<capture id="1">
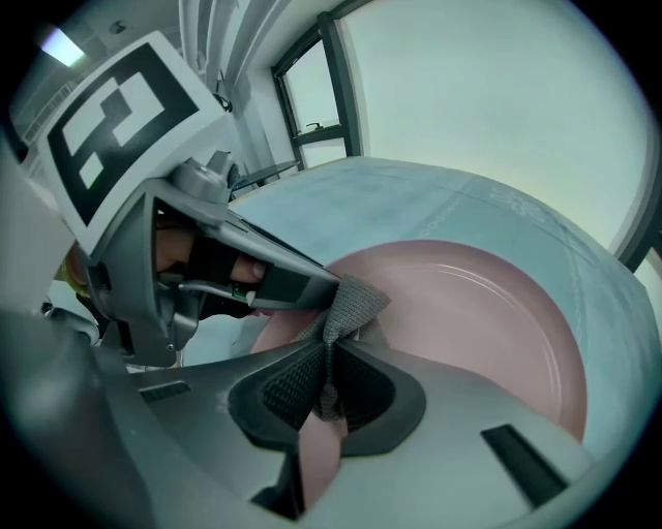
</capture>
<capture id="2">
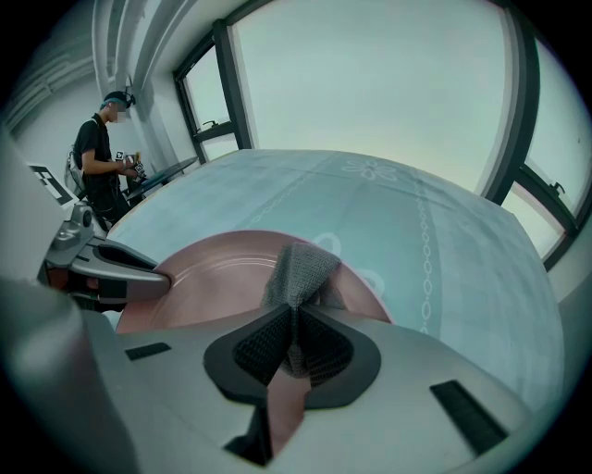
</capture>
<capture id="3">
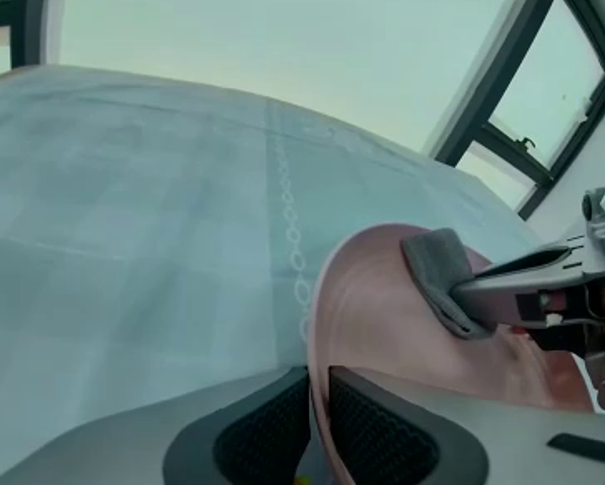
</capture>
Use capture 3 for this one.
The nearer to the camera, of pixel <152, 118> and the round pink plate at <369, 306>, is the round pink plate at <369, 306>.
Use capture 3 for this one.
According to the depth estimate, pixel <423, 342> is 5.9 inches from the camera.
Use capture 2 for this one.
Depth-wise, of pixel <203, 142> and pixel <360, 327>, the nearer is pixel <360, 327>.
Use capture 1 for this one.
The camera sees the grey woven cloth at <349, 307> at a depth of 4.2 inches.
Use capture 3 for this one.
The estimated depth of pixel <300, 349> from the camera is 5.2 inches.
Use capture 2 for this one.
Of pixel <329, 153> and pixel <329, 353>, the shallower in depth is pixel <329, 353>.
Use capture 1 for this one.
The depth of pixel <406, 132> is 26.2 inches.
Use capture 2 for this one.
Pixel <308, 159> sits 15.9 inches from the camera.
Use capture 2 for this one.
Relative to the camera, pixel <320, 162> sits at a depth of 14.8 inches.
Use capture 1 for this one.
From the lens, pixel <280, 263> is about 3.1 inches away.
